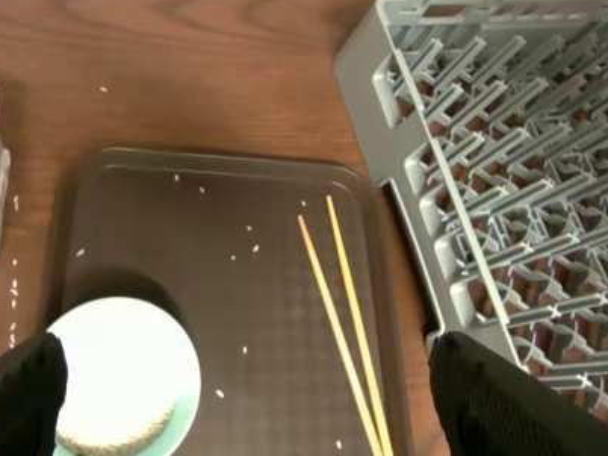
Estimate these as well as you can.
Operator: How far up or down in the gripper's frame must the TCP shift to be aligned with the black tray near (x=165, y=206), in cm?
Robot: 14.2 cm down.
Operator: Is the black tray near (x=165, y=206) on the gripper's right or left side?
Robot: Left.
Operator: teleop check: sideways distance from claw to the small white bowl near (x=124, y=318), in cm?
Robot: 9.5 cm to the left.
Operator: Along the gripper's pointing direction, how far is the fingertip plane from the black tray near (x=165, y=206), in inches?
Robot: About 12.6 in.
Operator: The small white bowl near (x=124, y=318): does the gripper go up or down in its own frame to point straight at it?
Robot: Down.
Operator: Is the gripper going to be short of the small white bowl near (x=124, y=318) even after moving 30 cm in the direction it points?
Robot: No.
